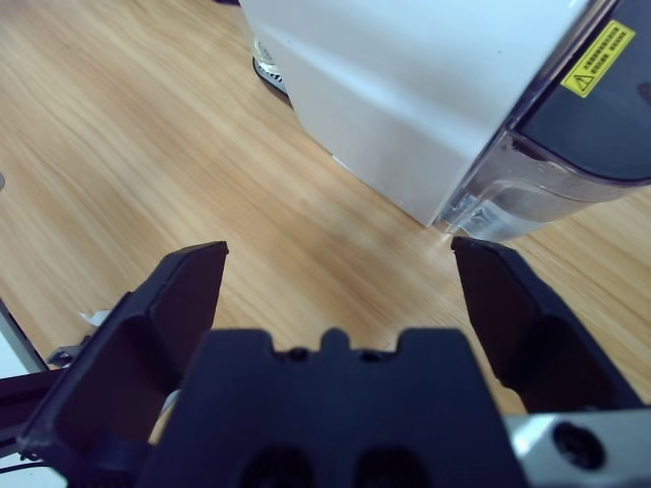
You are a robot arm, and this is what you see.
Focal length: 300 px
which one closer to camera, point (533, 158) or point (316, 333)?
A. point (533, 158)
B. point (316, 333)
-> A. point (533, 158)
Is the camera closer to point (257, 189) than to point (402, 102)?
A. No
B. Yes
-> A. No
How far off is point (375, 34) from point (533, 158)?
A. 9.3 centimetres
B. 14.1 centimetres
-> A. 9.3 centimetres
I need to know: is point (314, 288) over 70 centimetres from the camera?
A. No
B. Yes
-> A. No
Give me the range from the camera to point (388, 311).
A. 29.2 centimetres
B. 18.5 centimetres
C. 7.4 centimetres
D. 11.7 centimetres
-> A. 29.2 centimetres
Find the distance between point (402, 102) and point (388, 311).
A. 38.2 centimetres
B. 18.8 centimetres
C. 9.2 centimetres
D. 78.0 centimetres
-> B. 18.8 centimetres
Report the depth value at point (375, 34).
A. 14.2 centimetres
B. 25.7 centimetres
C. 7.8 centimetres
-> A. 14.2 centimetres
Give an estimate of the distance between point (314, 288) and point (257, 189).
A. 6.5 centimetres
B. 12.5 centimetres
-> B. 12.5 centimetres
